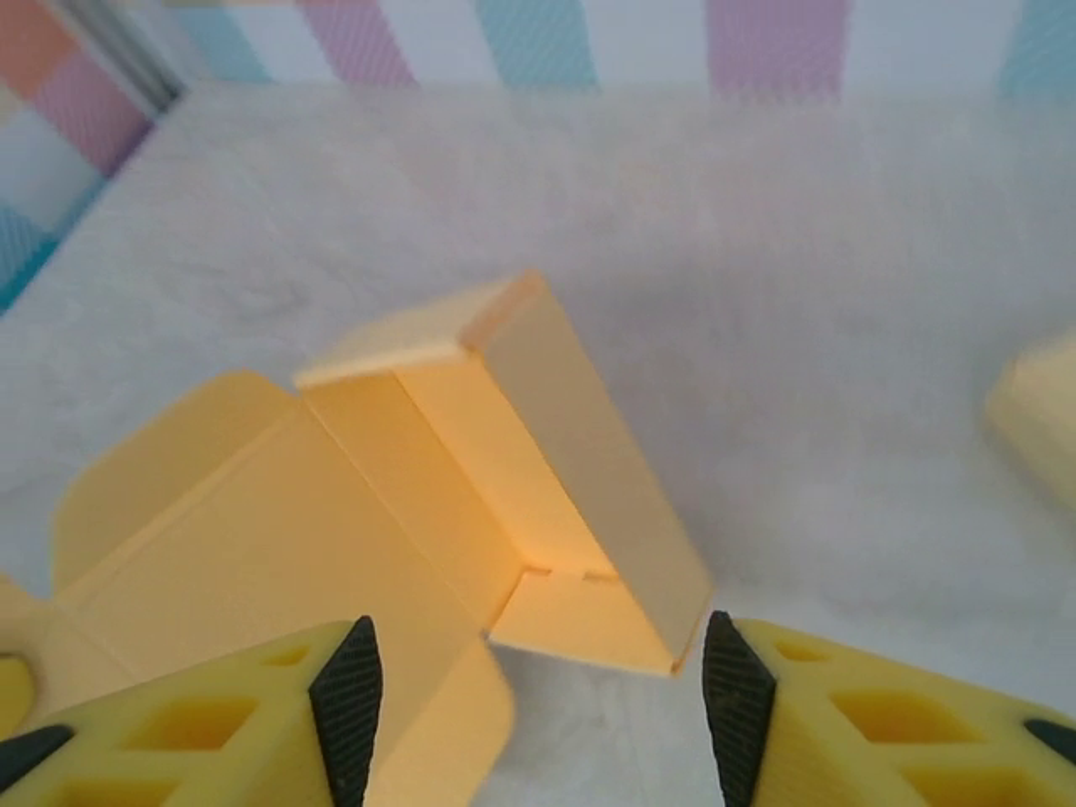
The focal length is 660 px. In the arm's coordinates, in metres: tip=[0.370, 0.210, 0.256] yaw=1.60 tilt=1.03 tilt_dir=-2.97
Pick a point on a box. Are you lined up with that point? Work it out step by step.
Box: at (574, 454)
Spot straight below the gripper: (671, 760)
Error right in the picture ≈ -0.010 m
Error up in the picture ≈ 0.077 m
Picture right, in the arm's axes = (cos(yaw), sin(yaw)) = (cos(1.60), sin(1.60)) = (-0.029, 1.000)
Picture up, in the arm's axes = (-sin(yaw), cos(yaw)) = (-1.000, -0.029)
Move = error right · picture right + error up · picture up = -0.010 · (-0.029, 1.000) + 0.077 · (-1.000, -0.029) = (-0.077, -0.012) m
Target = tip + move = (0.370, 0.210) + (-0.077, -0.012) = (0.293, 0.198) m
Distance to move = √((-0.077)² + (-0.012)²) = 0.078 m
Lined up (within 0.02 m)? 0.078 ≥ 0.02, so no
